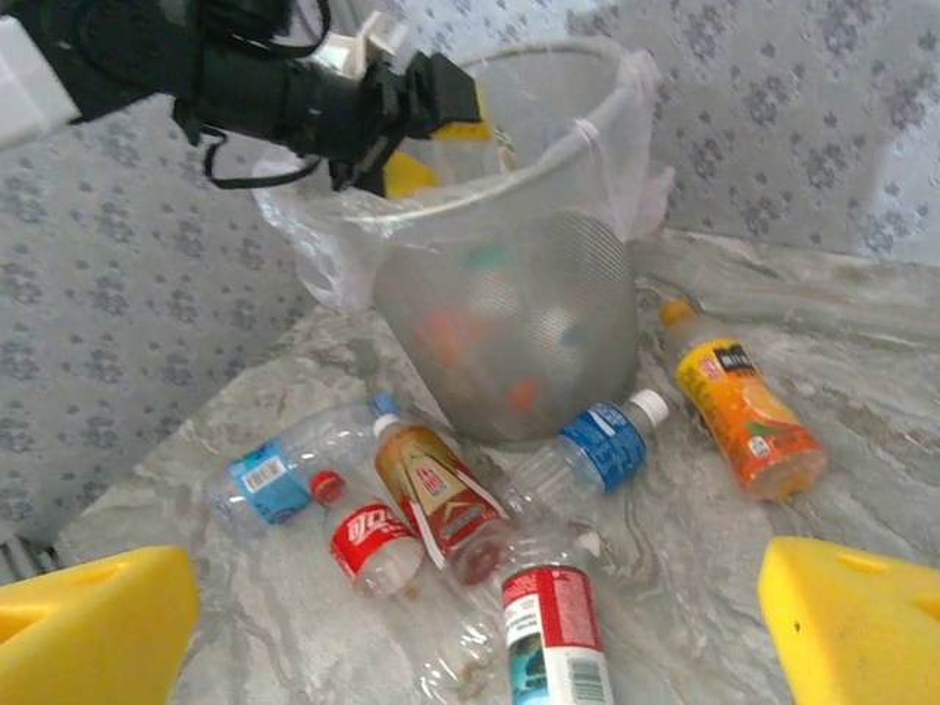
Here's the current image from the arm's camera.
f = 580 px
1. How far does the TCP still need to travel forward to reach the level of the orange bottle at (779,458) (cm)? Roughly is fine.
26 centimeters
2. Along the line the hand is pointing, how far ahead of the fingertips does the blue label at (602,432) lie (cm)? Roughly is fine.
31 centimeters
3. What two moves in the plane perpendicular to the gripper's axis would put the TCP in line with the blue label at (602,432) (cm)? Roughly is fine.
10 centimeters right; 18 centimeters down
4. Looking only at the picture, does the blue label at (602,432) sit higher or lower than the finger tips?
higher
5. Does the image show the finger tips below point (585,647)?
no
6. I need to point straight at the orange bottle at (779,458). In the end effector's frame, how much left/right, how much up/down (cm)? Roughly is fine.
21 centimeters right; 17 centimeters down
